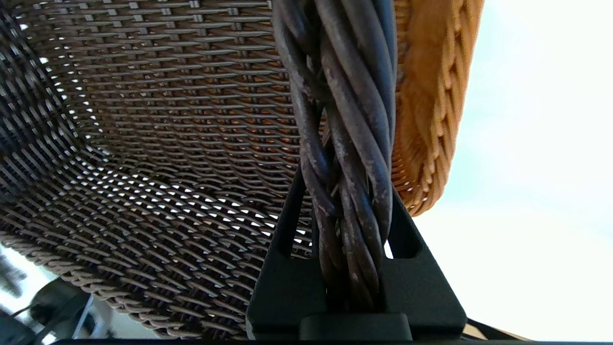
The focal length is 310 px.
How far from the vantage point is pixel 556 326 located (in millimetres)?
328

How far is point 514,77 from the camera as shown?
249 millimetres

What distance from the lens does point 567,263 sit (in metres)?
0.297

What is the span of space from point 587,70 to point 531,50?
0.134ft

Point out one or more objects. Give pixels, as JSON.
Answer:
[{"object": "orange basket", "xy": [431, 95]}]

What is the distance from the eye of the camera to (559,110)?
0.247 m

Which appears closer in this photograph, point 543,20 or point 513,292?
point 543,20

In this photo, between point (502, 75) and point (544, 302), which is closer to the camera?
point (502, 75)

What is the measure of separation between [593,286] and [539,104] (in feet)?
0.633

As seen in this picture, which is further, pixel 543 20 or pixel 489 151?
pixel 489 151

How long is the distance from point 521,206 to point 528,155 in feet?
0.173

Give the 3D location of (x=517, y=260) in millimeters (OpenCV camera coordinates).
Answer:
(216, 88, 315)

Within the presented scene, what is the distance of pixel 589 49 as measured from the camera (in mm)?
224

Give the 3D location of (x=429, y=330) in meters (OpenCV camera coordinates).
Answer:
(0.027, 0.035, 0.069)

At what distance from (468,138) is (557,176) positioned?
8.0cm

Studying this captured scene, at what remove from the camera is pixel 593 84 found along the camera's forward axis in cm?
23.1

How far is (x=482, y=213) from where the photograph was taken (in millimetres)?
309

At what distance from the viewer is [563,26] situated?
0.224 m
